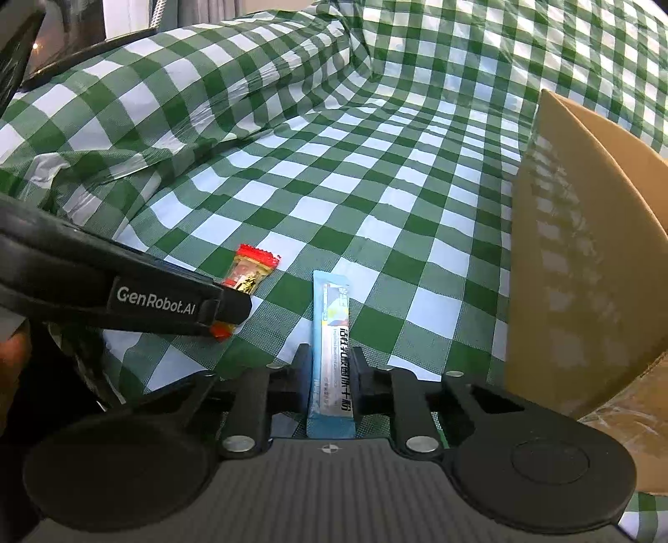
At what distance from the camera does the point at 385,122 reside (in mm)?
426

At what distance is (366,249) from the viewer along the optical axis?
0.234 m

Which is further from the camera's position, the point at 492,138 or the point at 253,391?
the point at 492,138

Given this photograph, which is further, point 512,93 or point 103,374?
point 512,93

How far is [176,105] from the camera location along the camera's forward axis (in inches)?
9.50

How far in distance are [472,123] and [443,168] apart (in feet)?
0.722

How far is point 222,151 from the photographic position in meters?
0.326

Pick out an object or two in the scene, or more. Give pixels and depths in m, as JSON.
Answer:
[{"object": "light blue stick packet", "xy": [333, 347], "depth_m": 0.143}]

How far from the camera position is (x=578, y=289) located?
4.35 inches

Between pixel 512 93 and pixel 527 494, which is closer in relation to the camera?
pixel 527 494

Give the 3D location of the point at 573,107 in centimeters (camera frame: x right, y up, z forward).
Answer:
(27.8, 19.7, 23.3)

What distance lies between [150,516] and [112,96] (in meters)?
0.291

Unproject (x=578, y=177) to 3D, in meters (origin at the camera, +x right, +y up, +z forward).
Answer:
(0.143, 0.059, 0.130)

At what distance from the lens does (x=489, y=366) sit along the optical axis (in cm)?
17.1

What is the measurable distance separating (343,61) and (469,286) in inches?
19.30

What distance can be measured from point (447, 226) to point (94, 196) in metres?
0.308

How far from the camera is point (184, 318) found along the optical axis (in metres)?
0.120

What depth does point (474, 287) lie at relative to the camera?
0.701 feet
